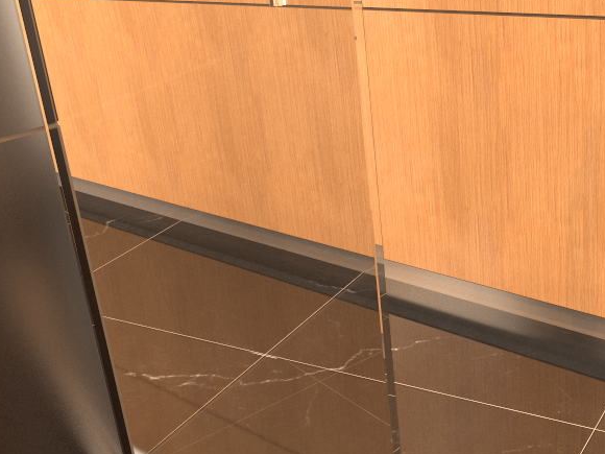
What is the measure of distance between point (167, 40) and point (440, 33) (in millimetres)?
1291

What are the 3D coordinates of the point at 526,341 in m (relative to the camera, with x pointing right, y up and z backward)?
(0.66, -0.34, -2.71)

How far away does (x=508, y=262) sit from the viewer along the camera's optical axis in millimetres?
2748

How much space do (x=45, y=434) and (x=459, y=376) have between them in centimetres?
114

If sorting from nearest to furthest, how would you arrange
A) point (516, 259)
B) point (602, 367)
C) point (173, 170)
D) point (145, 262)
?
point (173, 170)
point (145, 262)
point (602, 367)
point (516, 259)

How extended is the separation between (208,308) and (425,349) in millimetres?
1168

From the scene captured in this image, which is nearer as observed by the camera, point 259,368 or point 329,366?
point 329,366

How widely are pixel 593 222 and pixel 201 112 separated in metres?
1.37

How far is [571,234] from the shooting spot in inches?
101

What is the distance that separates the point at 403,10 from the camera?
8.87ft

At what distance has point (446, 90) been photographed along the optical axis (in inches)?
106

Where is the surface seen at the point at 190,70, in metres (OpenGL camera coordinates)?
(-0.18, 0.25, -1.51)

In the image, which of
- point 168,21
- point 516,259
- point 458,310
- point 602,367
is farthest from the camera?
point 458,310

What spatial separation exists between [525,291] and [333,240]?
147cm

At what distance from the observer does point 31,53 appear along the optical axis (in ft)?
6.03

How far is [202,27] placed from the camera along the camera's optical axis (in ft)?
4.76

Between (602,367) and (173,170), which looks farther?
(602,367)

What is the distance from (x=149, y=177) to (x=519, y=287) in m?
1.43

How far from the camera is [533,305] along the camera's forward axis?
2.81 meters

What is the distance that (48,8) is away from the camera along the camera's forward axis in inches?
68.5

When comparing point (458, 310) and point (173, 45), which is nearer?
point (173, 45)

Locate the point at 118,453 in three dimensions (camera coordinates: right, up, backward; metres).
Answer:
(-0.44, -0.55, -2.21)

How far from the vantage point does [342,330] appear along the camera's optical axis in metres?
1.47
